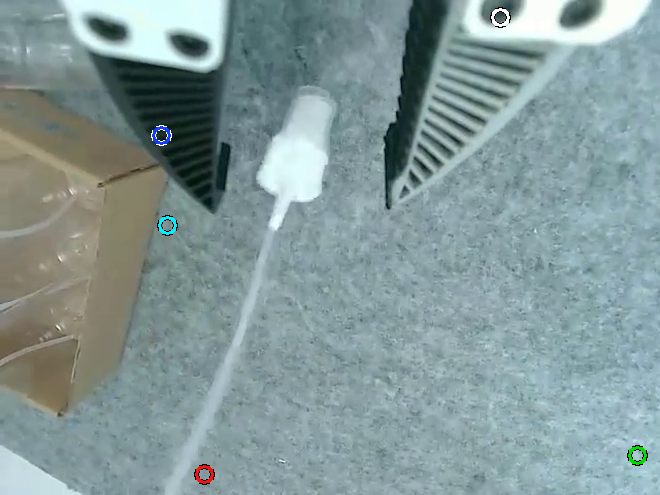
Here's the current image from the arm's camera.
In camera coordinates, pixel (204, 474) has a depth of 0.350 metres.
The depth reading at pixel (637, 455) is 0.268 metres.
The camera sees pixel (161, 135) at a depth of 0.100 metres.
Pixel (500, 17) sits 0.072 metres from the camera.
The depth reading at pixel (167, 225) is 0.272 metres.
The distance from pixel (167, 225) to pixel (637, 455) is 0.303 metres.
